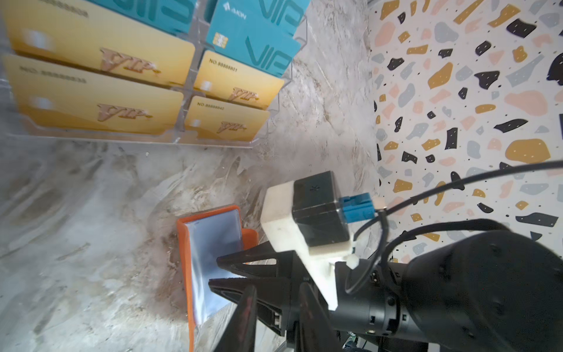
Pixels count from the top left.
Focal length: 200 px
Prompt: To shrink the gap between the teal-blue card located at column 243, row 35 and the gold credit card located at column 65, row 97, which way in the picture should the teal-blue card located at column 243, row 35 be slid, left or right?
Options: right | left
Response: left

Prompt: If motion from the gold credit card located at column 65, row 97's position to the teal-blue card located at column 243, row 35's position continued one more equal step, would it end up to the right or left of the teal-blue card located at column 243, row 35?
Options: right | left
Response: right

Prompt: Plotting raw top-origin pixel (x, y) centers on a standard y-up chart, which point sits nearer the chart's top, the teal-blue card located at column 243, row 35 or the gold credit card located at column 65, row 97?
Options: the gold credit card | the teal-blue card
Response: the gold credit card

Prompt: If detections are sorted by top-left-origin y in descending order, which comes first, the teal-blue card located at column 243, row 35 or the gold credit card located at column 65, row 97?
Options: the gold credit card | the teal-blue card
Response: the gold credit card

